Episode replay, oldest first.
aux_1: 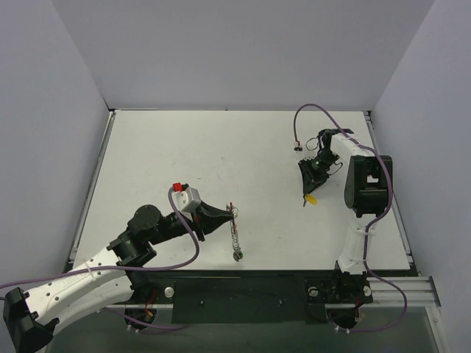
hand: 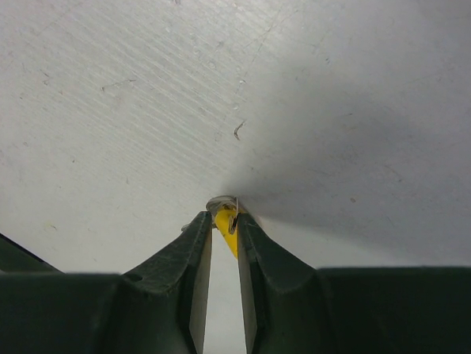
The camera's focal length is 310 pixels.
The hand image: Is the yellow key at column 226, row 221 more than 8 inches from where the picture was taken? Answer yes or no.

no

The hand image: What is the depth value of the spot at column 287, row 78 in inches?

approx. 4.1 inches

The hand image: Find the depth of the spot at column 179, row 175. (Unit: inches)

approx. 6.2 inches

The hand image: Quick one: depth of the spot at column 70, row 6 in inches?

approx. 4.6 inches

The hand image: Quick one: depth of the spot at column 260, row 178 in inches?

approx. 5.4 inches

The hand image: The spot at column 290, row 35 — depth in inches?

approx. 3.7 inches

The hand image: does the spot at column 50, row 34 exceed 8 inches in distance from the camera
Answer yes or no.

no

